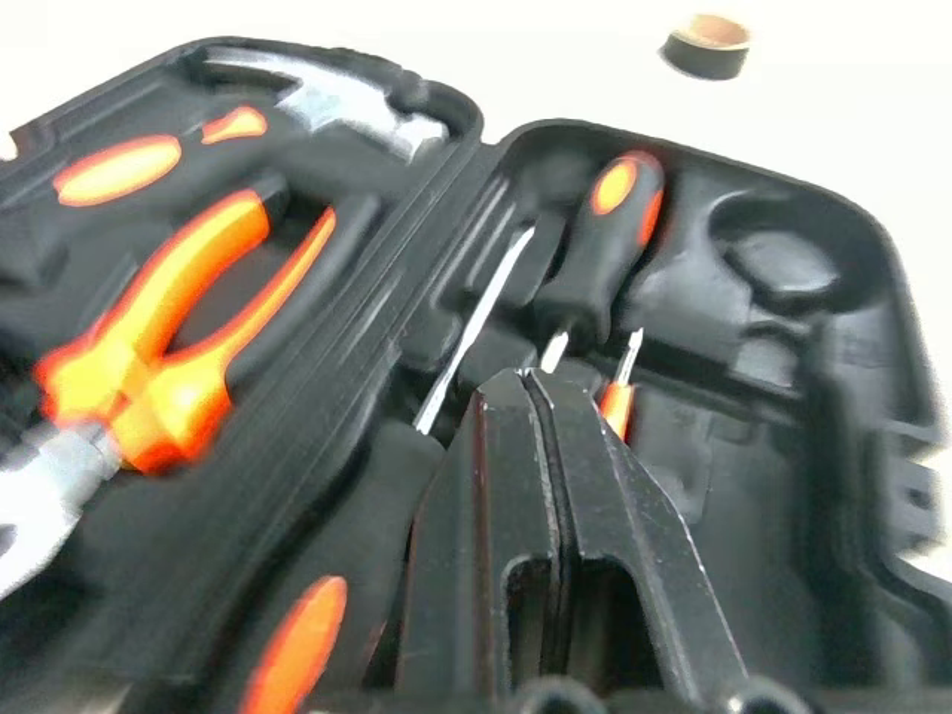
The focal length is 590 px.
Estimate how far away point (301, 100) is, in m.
0.221
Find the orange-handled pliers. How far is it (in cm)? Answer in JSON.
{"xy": [134, 405], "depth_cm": 12.8}
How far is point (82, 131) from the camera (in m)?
0.194
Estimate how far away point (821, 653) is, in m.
0.121
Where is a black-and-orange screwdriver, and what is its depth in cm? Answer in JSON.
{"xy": [616, 219], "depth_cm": 18.6}
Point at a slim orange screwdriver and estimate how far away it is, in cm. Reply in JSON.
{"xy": [619, 412], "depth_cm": 14.0}
